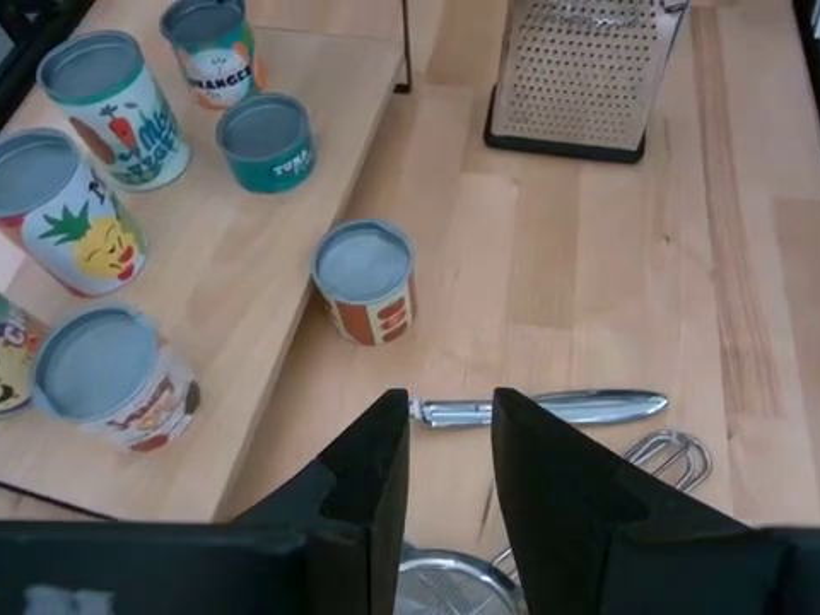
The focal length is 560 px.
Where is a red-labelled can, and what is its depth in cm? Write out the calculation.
Location: (363, 263)
Edge pixels: (360, 221), (368, 344)
Span in the image = sqrt((368 - 360)^2 + (344 - 221)^2) = 123 px
True span ≈ 8.0 cm
Distance from the camera = focal length * true span / span in the image = 560 * 8.0 / 123 = 36.4 cm
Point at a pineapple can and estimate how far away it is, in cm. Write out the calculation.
Location: (36, 190)
Edge pixels: (23, 249), (96, 175)
Span in the image = sqrt((96 - 23)^2 + (249 - 175)^2) = 104 px
True span ≈ 5.6 cm
Distance from the camera = focal length * true span / span in the image = 560 * 5.6 / 104 = 30.2 cm
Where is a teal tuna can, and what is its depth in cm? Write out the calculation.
Location: (263, 128)
Edge pixels: (247, 100), (291, 187)
Span in the image = sqrt((291 - 247)^2 + (187 - 100)^2) = 97 px
True span ≈ 6.9 cm
Distance from the camera = focal length * true span / span in the image = 560 * 6.9 / 97 = 39.8 cm
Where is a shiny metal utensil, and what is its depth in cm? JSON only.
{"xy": [598, 407], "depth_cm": 34.0}
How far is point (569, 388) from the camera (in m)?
0.353
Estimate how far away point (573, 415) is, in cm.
34.0
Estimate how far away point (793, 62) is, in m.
0.487
